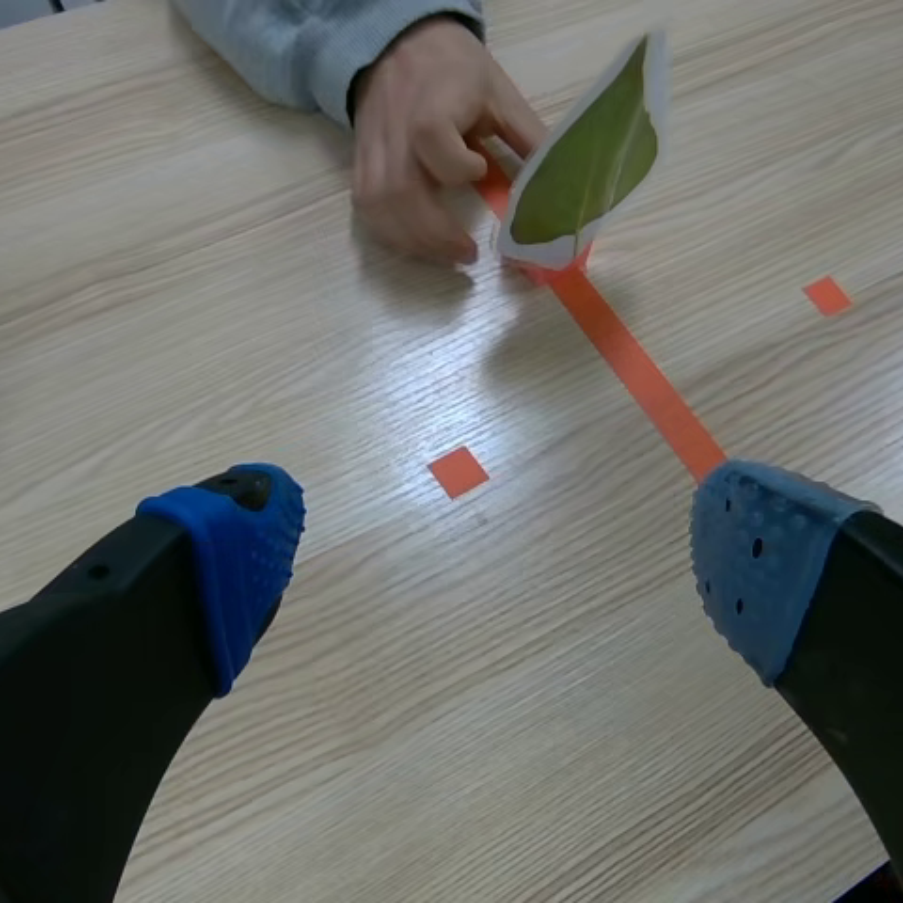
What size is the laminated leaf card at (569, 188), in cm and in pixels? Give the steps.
True size ≈ 9.9 cm
Endpoints: (510, 258), (669, 72)
Apparent size = sqrt((669 - 510)^2 + (258 - 72)^2) = 245 px
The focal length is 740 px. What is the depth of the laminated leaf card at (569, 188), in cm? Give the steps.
Depth = focal length * true size / apparent size = 740 * 9.9 / 245 = 29.9 cm
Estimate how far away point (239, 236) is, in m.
0.382
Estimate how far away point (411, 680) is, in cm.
28.8
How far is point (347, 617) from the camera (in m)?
0.297
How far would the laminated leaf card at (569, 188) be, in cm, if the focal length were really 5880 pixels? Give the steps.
Depth = focal length * true size / apparent size = 5880 * 9.9 / 245 = 237.6 cm
